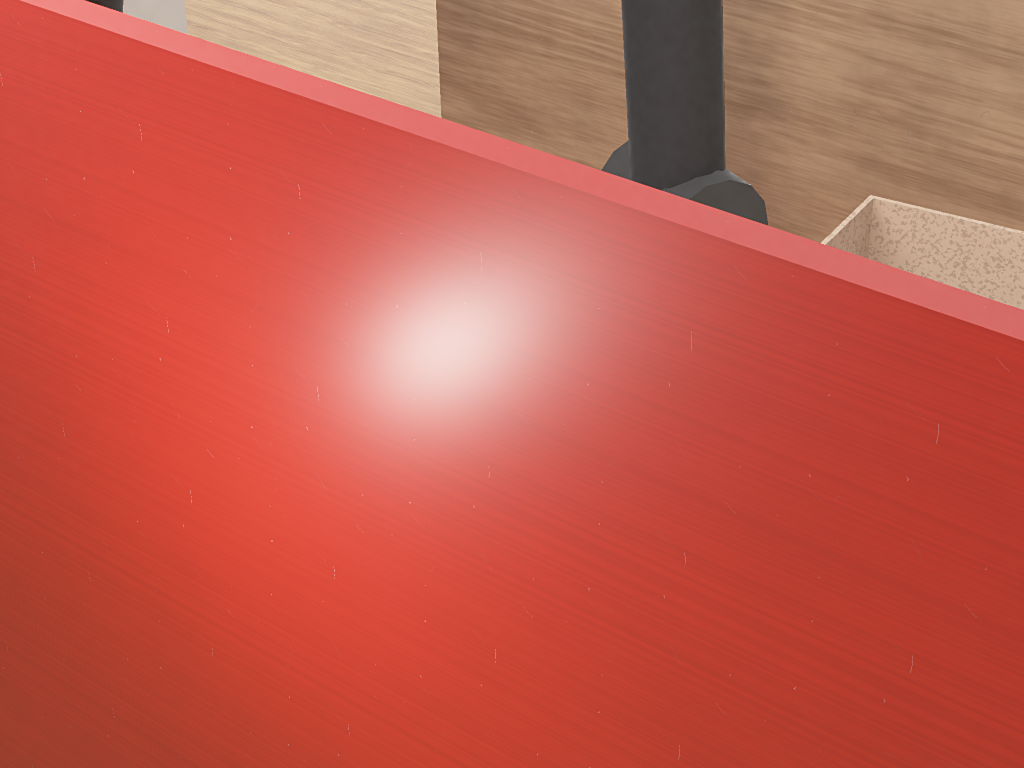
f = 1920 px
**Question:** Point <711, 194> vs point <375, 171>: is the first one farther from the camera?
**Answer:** Yes.

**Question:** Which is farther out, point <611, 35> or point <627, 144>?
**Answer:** Point <611, 35>.

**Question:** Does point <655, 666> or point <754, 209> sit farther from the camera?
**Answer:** Point <754, 209>.

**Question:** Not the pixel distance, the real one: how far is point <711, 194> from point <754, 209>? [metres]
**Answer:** Roughly 0.05 metres.

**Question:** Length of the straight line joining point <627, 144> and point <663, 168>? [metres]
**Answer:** Roughly 0.08 metres.

